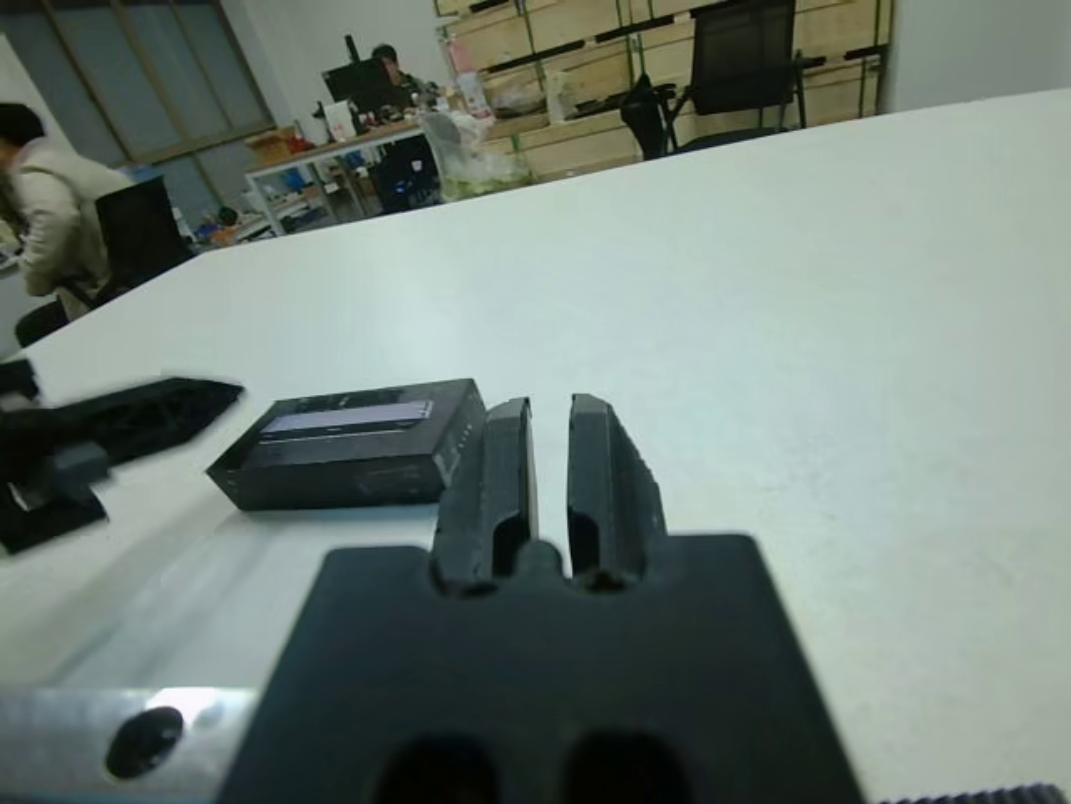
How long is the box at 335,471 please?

Roughly 4.5 in at its longest.

